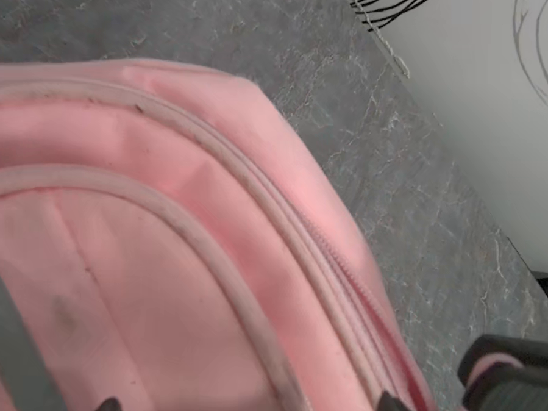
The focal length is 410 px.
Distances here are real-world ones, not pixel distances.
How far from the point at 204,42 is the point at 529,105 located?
351mm

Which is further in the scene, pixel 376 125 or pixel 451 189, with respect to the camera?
pixel 451 189

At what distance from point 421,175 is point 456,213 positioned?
56 millimetres

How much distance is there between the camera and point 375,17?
489mm

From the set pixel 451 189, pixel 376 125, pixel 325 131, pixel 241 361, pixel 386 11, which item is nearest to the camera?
pixel 241 361

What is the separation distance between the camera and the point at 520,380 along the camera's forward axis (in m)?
0.11

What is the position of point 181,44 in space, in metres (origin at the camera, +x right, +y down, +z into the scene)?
(-0.072, -0.117, 0.307)

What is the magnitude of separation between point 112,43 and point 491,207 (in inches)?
18.96

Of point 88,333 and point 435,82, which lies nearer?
point 88,333

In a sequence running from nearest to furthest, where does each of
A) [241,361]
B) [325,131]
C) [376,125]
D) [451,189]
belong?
[241,361]
[325,131]
[376,125]
[451,189]

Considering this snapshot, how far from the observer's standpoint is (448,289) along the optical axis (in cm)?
40.3

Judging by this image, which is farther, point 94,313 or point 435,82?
point 435,82

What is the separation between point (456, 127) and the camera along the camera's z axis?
1.658ft

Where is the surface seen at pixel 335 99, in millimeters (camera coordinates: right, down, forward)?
(57, -95, 383)

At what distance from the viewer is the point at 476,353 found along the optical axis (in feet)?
0.41

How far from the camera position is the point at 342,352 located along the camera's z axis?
11.6cm

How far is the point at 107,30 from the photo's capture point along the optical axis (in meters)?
0.28

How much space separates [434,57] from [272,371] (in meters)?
0.45

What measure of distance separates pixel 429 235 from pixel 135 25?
317mm

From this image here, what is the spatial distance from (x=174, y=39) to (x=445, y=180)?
1.015ft

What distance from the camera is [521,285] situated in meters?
0.47

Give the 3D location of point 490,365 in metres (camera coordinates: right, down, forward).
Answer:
(0.059, 0.041, 0.118)

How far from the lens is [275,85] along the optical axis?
1.143ft
